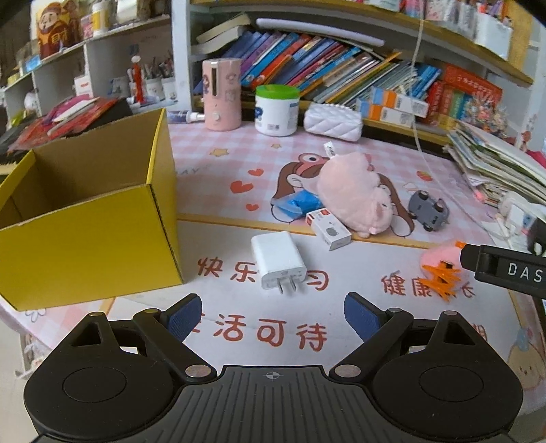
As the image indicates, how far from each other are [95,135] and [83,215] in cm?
21.6

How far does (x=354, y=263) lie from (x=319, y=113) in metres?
0.360

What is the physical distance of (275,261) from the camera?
236 mm

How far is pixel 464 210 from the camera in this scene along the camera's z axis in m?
0.366

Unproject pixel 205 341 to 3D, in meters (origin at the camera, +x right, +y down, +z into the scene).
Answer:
(-0.059, 0.092, 0.201)

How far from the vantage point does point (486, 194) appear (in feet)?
1.282

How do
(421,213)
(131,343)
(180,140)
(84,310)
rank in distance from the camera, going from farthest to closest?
(180,140), (421,213), (84,310), (131,343)

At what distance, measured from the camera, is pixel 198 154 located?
0.439 m

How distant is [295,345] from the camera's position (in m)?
0.204

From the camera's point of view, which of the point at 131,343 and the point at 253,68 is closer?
the point at 131,343

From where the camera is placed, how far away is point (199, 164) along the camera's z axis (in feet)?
1.355

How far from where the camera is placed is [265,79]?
1.826 feet

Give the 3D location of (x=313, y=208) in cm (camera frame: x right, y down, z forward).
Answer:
(4.9, -3.3, 31.7)

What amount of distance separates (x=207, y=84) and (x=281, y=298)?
1.497ft

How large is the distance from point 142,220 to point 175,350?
13.4cm

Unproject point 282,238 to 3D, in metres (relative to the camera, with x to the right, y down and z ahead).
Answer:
(0.008, 0.003, 0.258)

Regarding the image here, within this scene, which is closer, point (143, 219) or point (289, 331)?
point (143, 219)

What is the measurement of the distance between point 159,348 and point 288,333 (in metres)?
0.160

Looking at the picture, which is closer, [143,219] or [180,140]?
[143,219]

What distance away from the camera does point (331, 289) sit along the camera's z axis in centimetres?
24.7

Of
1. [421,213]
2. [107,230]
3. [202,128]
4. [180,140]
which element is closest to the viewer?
[107,230]

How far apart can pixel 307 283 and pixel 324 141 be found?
36.6 centimetres

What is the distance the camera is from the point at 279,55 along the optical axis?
0.526 metres
